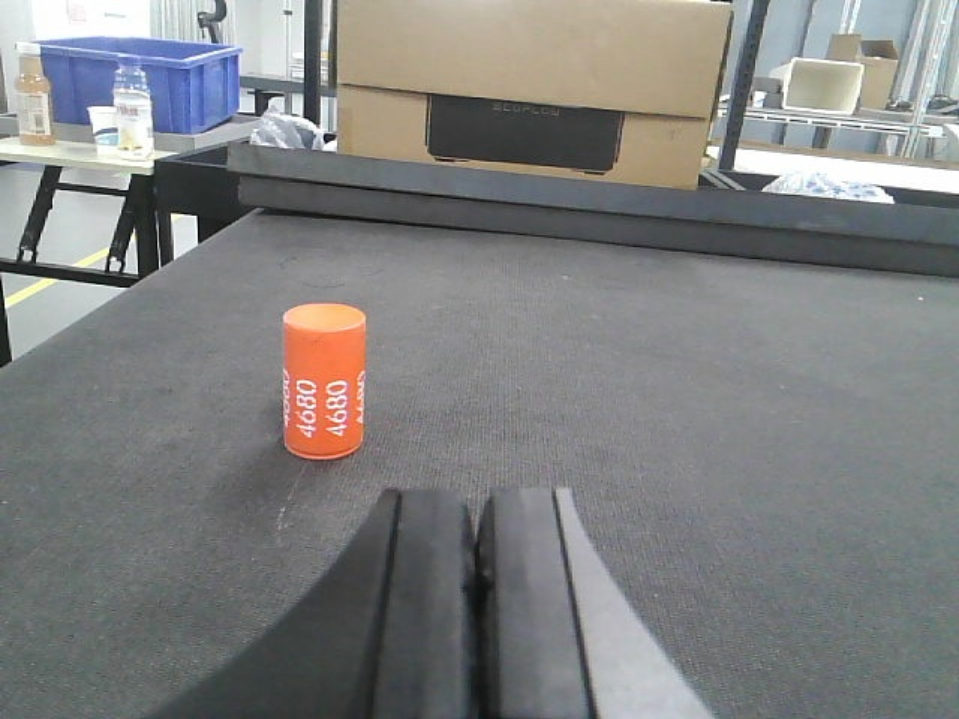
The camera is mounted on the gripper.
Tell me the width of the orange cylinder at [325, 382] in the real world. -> I'd estimate 4.3 cm.
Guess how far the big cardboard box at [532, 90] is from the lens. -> Roughly 88.8 cm.
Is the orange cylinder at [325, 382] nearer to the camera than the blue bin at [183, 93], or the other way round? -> It looks like the orange cylinder is nearer.
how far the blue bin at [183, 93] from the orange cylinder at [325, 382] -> Somewhere around 127.8 cm.
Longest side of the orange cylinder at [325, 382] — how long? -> 8.7 cm, roughly.
